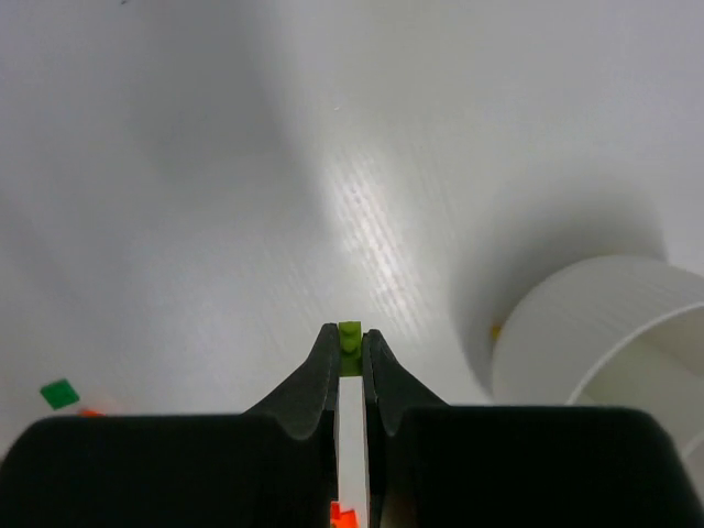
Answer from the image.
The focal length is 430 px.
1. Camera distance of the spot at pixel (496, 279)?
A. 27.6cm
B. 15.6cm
A.
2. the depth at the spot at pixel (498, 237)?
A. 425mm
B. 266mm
B.
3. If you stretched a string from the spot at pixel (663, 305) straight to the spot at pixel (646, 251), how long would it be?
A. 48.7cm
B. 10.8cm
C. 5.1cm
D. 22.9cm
B.
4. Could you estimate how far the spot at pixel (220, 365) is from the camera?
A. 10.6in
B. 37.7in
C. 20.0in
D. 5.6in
A.
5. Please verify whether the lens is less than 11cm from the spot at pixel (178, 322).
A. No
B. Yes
A.
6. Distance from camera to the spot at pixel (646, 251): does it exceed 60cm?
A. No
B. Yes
A.
